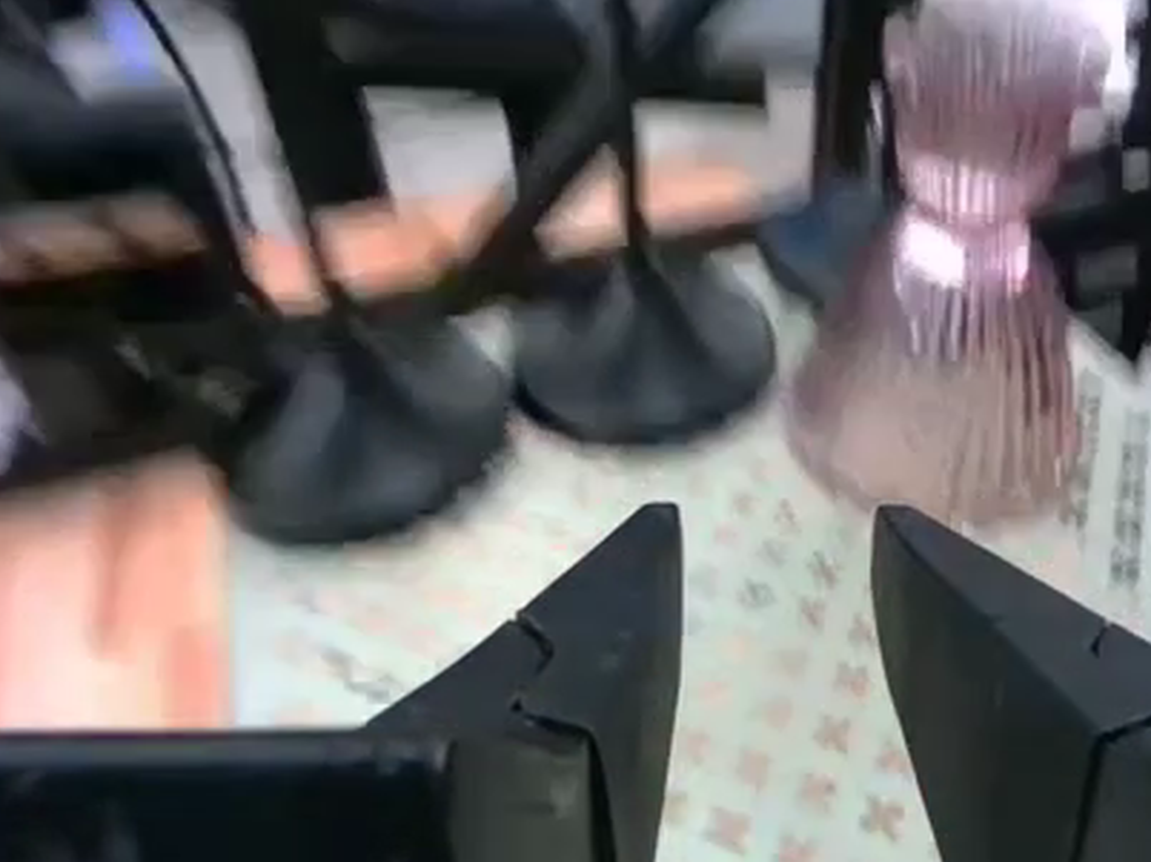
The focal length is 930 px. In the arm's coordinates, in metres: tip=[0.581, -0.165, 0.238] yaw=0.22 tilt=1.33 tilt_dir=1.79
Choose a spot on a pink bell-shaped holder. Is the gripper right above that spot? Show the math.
Pink bell-shaped holder: at (931, 410)
Spot straight below the gripper: (769, 853)
Gap right in the image ≈ 0.039 m
Gap up in the image ≈ 0.076 m
Image right, in the arm's axes = (cos(yaw), sin(yaw)) = (cos(0.22), sin(0.22)) = (0.976, 0.218)
Image up, in the arm's axes = (-sin(yaw), cos(yaw)) = (-0.218, 0.976)
Move = gap right × image right + gap up × image up = 0.039 × (0.976, 0.218) + 0.076 × (-0.218, 0.976) = (0.021, 0.083) m
Goal = tip + move = (0.581, -0.165) + (0.021, 0.083) = (0.602, -0.082) m
Length of the move = √(0.021² + 0.083²) = 0.086 m
Lined up (within 0.02 m)? 0.086 ≥ 0.02, so no
